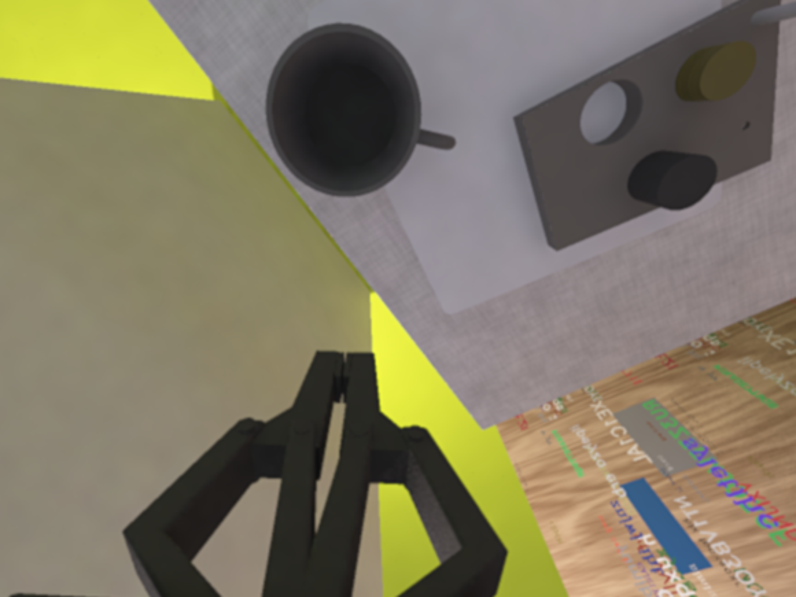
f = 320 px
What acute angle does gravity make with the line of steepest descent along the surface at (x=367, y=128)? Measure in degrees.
90°
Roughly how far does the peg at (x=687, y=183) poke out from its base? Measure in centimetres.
4 centimeters
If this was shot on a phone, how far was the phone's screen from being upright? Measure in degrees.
58°
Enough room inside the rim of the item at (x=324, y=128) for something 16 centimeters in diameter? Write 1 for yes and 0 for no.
0
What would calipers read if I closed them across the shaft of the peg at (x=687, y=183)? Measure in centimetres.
5 centimeters
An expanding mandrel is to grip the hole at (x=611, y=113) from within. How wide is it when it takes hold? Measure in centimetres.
5 centimeters
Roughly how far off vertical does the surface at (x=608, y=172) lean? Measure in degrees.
90°
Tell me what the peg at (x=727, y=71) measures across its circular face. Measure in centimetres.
4 centimeters
